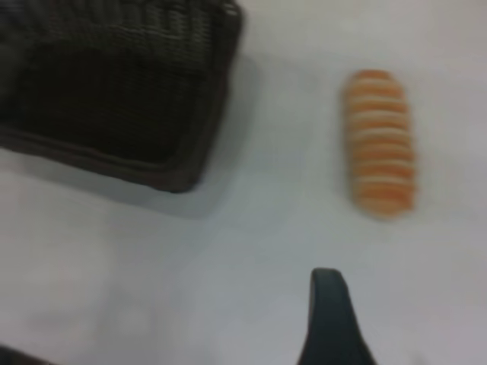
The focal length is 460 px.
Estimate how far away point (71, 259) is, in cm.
46.4
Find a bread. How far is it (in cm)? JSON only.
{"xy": [379, 141], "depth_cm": 41.6}
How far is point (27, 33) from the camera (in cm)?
52.2
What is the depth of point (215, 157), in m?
0.483
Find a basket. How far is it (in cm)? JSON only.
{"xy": [114, 90], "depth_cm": 50.8}
